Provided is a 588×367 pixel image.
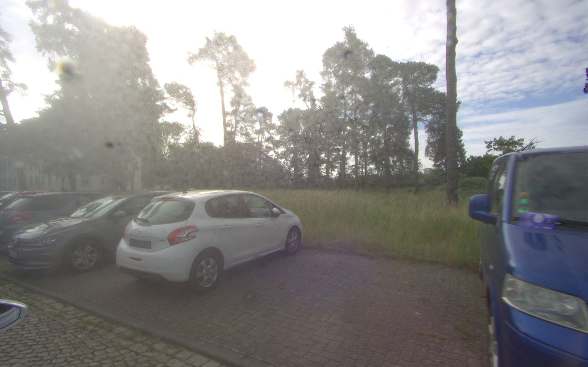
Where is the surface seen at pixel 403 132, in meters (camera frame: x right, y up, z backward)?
(17.43, 8.70, -48.05)

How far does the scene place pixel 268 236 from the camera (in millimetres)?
5833

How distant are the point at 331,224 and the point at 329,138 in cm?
4768

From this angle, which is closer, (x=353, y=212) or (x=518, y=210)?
(x=518, y=210)

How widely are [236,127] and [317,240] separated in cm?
5728

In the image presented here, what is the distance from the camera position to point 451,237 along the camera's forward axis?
7.02 m

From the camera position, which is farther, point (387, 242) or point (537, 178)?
point (387, 242)

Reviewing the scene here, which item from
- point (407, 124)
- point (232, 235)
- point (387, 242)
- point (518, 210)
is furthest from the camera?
point (407, 124)

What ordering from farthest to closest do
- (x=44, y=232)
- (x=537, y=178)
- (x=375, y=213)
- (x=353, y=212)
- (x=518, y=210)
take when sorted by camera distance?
(x=353, y=212) → (x=375, y=213) → (x=44, y=232) → (x=537, y=178) → (x=518, y=210)

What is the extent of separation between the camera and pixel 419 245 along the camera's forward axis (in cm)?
687

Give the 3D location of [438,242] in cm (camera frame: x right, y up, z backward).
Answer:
(341, -123, -713)

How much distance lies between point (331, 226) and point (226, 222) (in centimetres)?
480

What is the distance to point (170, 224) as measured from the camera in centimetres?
434

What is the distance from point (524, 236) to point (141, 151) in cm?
3531

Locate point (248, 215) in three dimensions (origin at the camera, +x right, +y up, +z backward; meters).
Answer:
(-0.82, -0.46, -5.43)

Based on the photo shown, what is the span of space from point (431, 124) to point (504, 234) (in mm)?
45954

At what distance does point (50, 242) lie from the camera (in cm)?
542

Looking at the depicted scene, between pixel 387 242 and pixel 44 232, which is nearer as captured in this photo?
pixel 44 232

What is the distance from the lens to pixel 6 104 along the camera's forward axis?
29995 millimetres

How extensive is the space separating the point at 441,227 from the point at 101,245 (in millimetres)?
7909

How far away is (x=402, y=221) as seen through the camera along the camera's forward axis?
9.15 metres

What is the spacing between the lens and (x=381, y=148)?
5489 cm

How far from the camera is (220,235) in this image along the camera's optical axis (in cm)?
471
